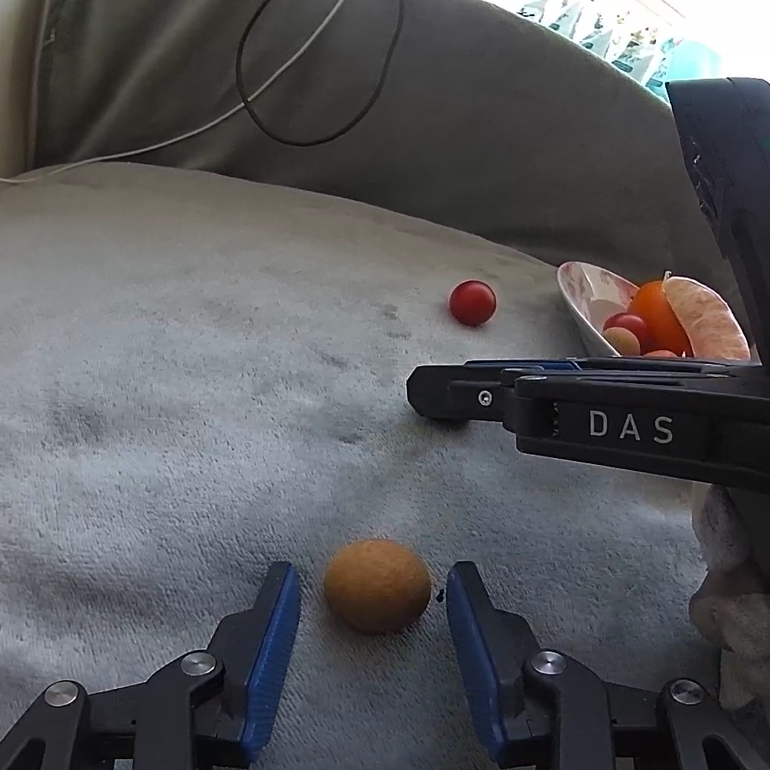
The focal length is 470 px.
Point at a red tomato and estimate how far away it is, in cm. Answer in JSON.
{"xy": [472, 303], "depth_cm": 23.5}
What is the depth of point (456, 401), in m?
0.159
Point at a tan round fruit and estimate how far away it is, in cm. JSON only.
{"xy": [378, 586], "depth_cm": 11.2}
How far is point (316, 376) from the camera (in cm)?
18.2
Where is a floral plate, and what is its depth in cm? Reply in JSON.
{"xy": [583, 290], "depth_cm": 28.9}
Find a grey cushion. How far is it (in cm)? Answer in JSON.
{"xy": [116, 443], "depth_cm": 13.2}
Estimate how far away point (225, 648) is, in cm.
8.4
